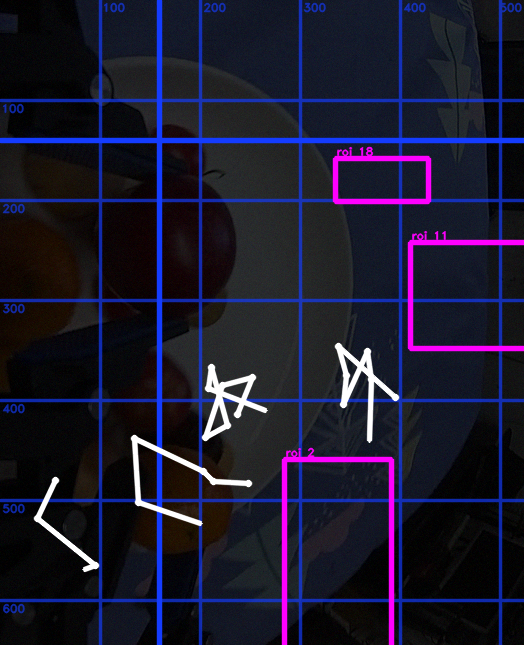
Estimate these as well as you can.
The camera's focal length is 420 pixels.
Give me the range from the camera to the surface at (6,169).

13.5 centimeters

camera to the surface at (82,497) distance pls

17.4 centimeters

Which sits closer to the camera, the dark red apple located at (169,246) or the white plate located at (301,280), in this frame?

the dark red apple

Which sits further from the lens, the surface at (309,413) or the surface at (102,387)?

the surface at (309,413)

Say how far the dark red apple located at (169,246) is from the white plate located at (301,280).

16.9 centimeters

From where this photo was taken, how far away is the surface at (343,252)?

25.2 centimeters

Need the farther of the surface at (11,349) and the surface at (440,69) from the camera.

the surface at (440,69)

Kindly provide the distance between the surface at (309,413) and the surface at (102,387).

21.2 centimeters

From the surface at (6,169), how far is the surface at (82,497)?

14.9 centimeters

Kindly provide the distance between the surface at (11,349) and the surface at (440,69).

41.6 centimeters

